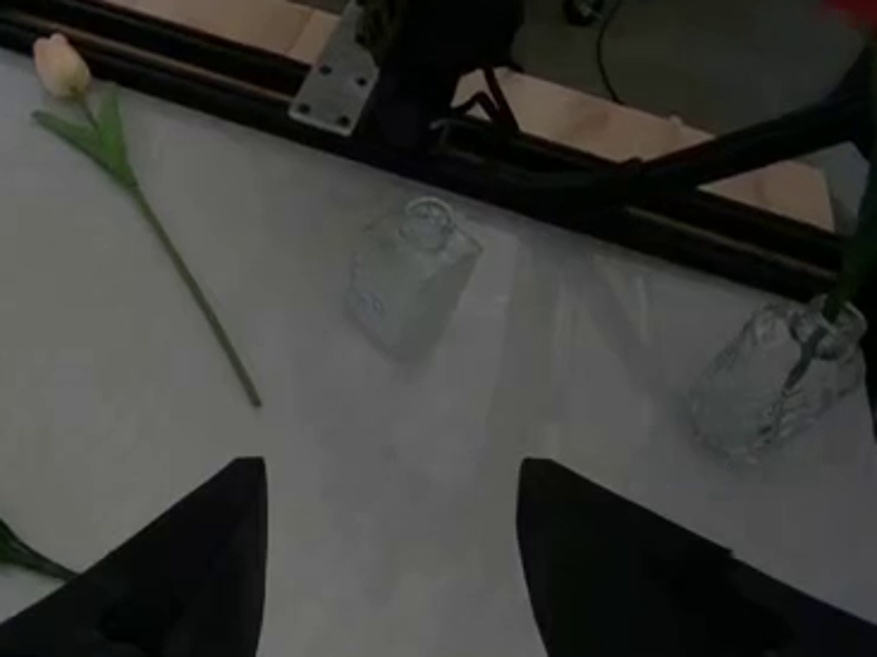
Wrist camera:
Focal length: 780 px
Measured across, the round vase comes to three inches.
